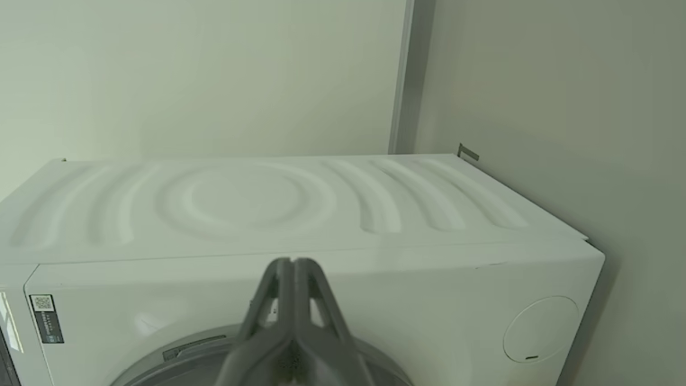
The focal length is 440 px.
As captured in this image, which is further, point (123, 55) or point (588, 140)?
point (123, 55)

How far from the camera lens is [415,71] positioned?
1199mm

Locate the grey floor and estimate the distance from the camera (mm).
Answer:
[648,89], 581 mm

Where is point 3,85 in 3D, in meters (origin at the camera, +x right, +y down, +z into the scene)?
(-0.732, -0.239, 0.900)

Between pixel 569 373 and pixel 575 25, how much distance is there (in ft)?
1.597

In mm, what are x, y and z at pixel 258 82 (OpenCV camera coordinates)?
(-196, -253, 1050)

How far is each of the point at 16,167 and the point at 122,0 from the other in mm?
449

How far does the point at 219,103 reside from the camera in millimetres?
1039

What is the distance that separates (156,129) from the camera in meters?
1.017

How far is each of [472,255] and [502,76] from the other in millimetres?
416

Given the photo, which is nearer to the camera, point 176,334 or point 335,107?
point 176,334

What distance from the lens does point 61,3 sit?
893 mm

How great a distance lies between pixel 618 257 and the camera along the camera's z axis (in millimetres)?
591

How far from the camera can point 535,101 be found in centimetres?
76.7

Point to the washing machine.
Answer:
(260, 206)

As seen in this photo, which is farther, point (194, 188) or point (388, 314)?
point (194, 188)

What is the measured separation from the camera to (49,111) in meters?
0.941

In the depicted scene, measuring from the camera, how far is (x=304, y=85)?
42.60 inches

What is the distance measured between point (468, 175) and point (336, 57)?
0.435m
